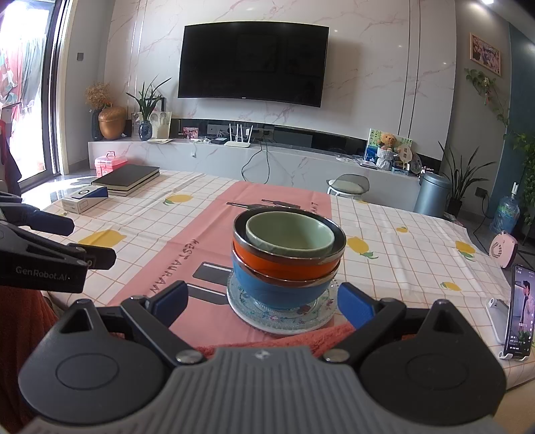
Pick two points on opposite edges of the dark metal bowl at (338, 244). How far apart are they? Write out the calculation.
True span ~ 11.8 cm
Opposite edges: (233, 228), (345, 244)
Apparent span = sqrt((345 - 233)**2 + (244 - 228)**2) = 113 px
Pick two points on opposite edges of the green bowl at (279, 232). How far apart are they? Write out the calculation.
True span ~ 9.6 cm
Opposite edges: (245, 226), (333, 242)
Apparent span = sqrt((333 - 245)**2 + (242 - 226)**2) = 89 px
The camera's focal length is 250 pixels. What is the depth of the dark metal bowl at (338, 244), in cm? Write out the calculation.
Distance from the camera = focal length * true span / apparent span = 250 * 11.8 / 113 = 26.1 cm
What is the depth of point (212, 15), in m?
1.56
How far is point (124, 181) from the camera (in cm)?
62.4
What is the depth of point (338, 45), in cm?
153.2
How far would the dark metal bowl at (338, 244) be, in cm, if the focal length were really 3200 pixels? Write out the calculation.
Distance from the camera = focal length * true span / apparent span = 3200 * 11.8 / 113 = 334.2 cm
